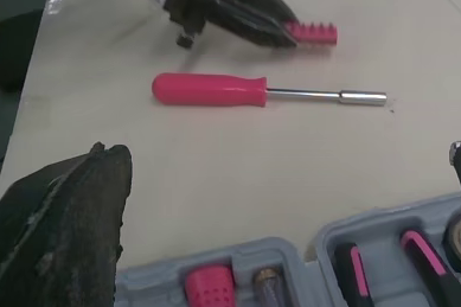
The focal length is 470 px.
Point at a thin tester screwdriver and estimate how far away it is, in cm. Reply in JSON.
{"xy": [172, 88], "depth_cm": 34.7}
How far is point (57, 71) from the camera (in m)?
0.390
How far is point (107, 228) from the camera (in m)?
0.084
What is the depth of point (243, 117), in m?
0.343
